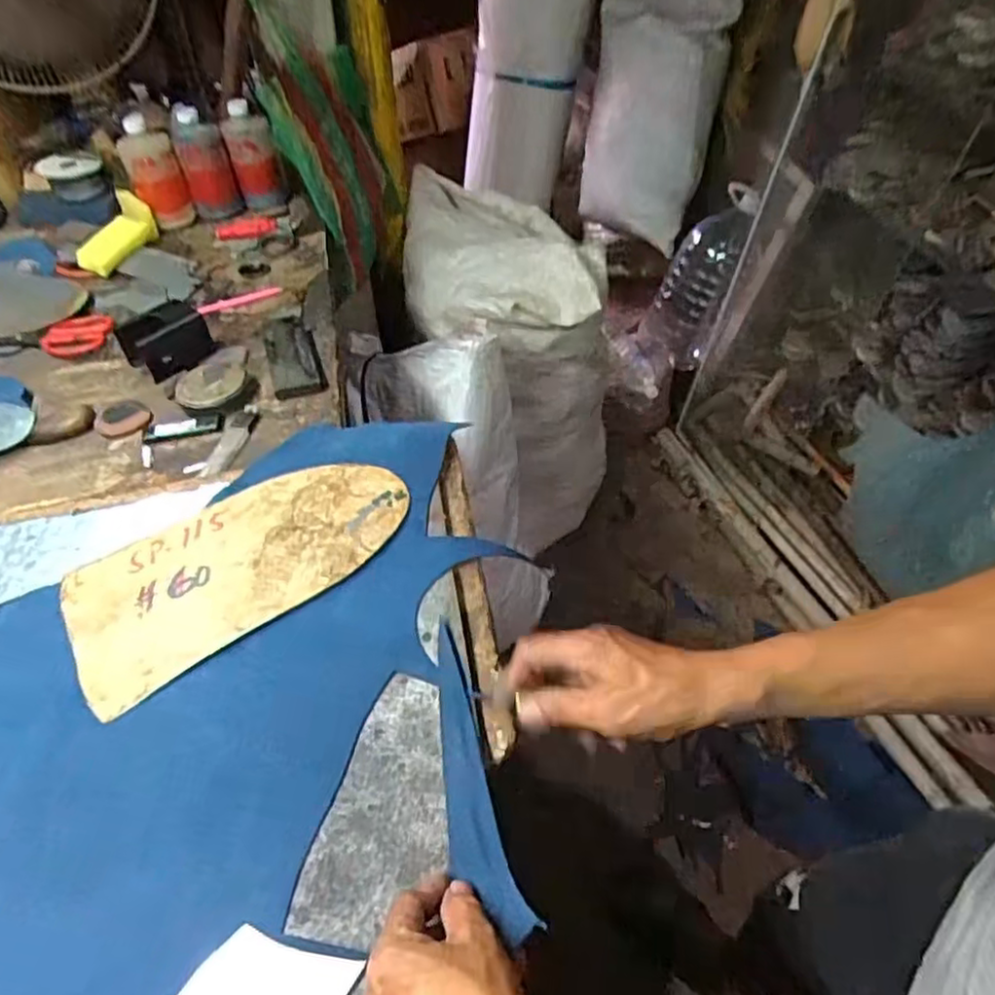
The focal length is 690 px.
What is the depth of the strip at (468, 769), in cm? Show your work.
Endpoints: (439, 628), (534, 932)
Actual span ~ 20.6 cm
Span in the image = sqrt((534 - 439)**2 + (932 - 628)**2) = 318 px
Depth = focal length * actual span / span in the image = 690 * 20.6 / 318 = 44.7 cm
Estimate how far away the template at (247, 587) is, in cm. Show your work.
Endpoints: (77, 679), (402, 479)
Actual span ~ 31.8 cm
Span in the image = sqrt((402 - 77)**2 + (679 - 479)**2) = 382 px
Depth = focal length * actual span / span in the image = 690 * 31.8 / 382 = 57.4 cm
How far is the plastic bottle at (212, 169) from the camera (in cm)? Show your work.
Endpoints: (182, 103), (221, 221)
Actual span ~ 19.4 cm
Span in the image = sqrt((221 - 182)**2 + (221 - 103)**2) = 124 px
Depth = focal length * actual span / span in the image = 690 * 19.4 / 124 = 108.0 cm
